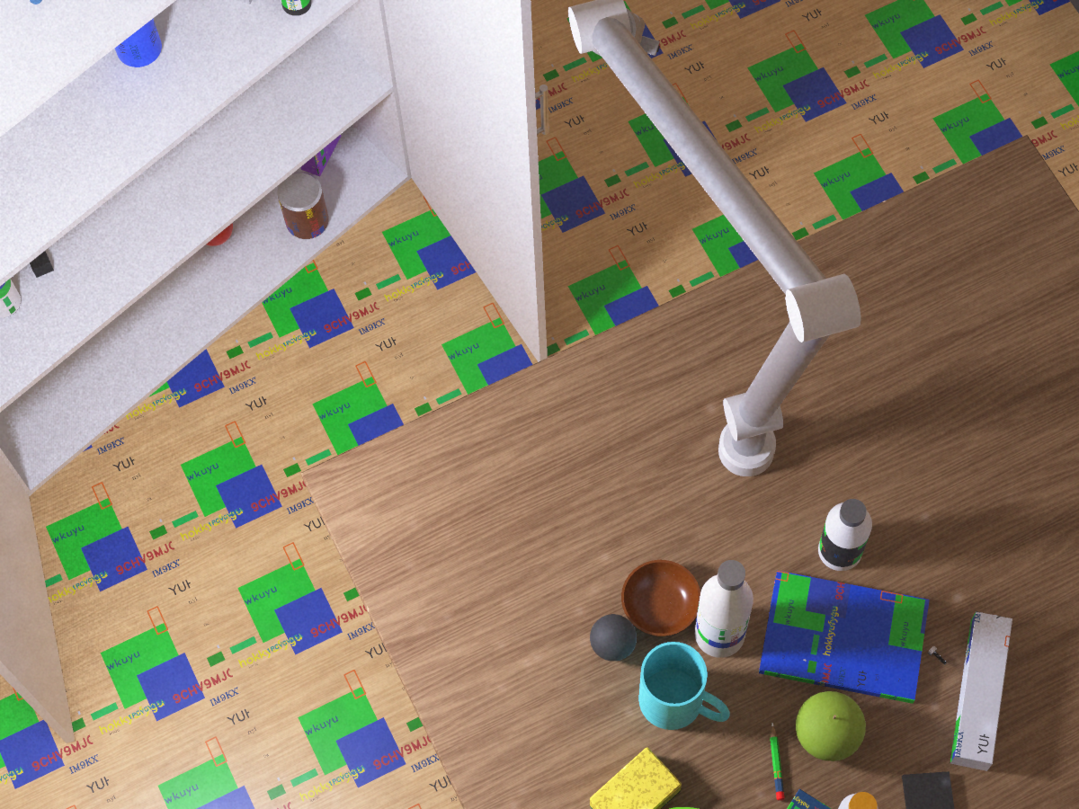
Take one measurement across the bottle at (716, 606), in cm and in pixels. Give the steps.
True size ≈ 5.8 cm
Edges: (698, 604), (750, 612)
Size in pixels = √((750 - 698)² + (612 - 604)²) = 53 px
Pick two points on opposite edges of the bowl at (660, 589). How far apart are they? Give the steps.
True size ≈ 9.1 cm
Edges: (660, 560), (660, 635)
Size in pixels = 635 - 560 = 75 px
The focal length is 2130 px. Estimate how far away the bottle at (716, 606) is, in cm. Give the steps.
Distance from the camera = focal length · true size / size in pixels = 2130 · 5.8 / 53 = 233.1 cm
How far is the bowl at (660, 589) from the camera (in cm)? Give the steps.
Distance from the camera = focal length · true size / size in pixels = 2130 · 9.1 / 75 = 258.4 cm
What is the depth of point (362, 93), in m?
3.389
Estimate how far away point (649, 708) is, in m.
2.451
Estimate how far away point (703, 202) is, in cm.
364.9
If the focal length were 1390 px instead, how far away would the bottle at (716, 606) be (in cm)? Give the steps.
Distance from the camera = focal length · true size / size in pixels = 1390 · 5.8 / 53 = 152.1 cm
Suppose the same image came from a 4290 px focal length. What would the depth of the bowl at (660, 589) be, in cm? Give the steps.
Distance from the camera = focal length · true size / size in pixels = 4290 · 9.1 / 75 = 520.5 cm
